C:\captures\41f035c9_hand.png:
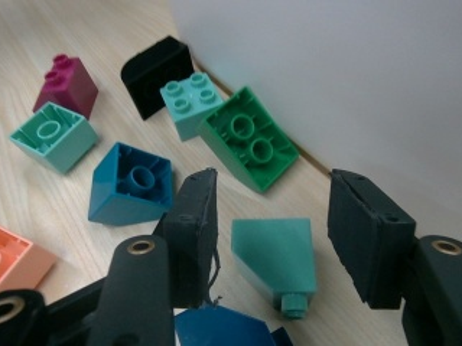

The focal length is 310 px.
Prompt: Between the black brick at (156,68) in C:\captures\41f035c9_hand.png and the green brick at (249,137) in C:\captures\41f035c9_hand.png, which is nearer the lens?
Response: the green brick

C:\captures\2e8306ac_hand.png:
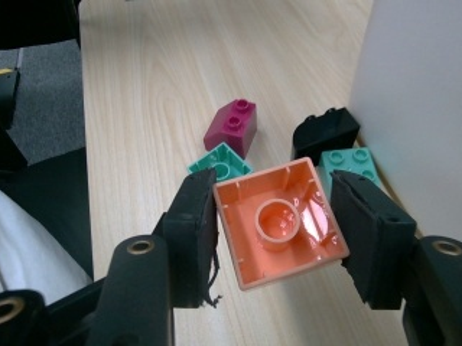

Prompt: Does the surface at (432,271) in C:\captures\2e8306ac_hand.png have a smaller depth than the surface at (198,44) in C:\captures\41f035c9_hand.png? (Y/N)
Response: Y

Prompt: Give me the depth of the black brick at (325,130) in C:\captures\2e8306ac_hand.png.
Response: 0.202 m

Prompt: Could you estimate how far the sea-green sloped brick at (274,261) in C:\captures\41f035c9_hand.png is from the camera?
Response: 0.117 m

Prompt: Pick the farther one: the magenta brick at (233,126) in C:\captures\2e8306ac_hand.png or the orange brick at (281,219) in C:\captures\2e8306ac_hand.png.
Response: the magenta brick

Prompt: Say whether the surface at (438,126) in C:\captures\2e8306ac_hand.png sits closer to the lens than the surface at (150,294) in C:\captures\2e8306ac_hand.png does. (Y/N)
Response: N

